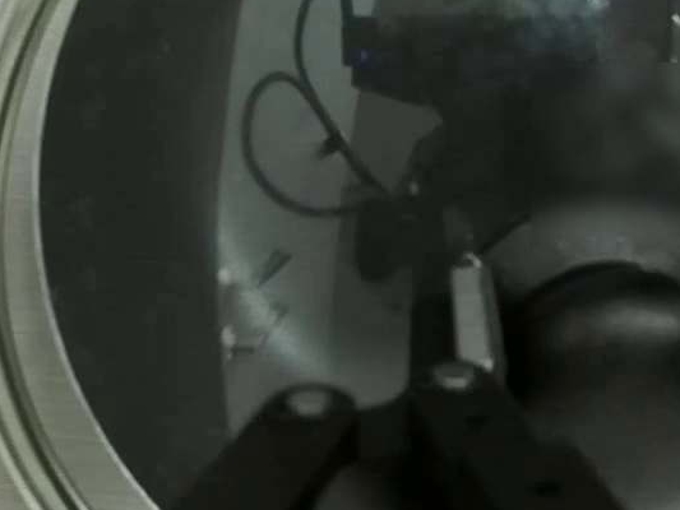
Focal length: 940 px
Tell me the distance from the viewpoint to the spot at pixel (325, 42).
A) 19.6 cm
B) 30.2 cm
A) 19.6 cm
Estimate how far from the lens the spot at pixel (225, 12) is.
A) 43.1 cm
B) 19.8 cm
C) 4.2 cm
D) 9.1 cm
B) 19.8 cm
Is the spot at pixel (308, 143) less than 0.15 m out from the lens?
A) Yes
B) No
B) No
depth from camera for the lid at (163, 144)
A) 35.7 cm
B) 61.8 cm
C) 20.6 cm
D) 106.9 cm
C) 20.6 cm
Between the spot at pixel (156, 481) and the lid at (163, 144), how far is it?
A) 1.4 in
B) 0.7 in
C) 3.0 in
C) 3.0 in
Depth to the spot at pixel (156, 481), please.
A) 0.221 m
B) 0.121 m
A) 0.221 m
